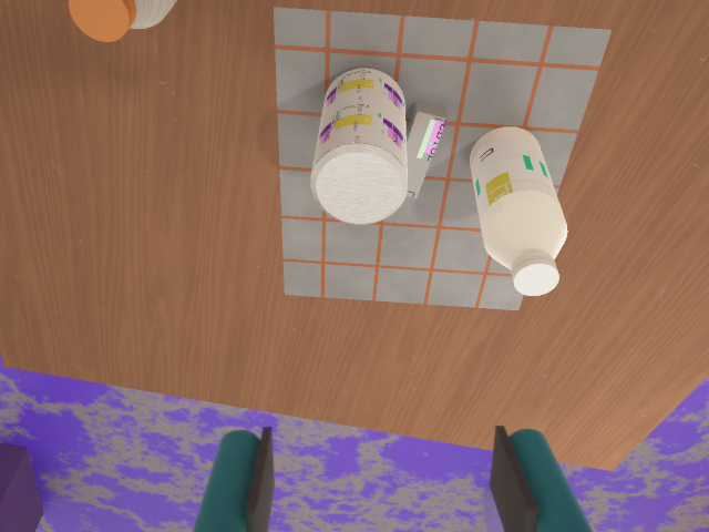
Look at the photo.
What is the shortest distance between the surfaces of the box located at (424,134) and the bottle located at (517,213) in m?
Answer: 0.034 m.
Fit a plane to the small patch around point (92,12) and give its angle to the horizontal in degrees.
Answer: 0°.
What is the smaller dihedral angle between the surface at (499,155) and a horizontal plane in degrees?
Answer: 90°.
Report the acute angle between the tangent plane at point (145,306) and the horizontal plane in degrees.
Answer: 0°.
